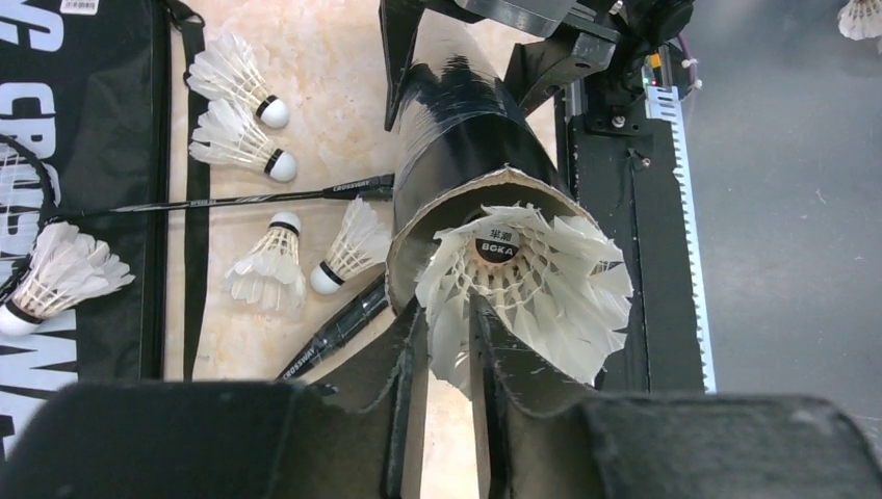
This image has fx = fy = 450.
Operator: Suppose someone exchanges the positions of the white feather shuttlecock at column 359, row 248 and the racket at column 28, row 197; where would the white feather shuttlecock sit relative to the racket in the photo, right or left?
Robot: Left
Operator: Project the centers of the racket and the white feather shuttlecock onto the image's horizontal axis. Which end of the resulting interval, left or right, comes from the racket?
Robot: Left
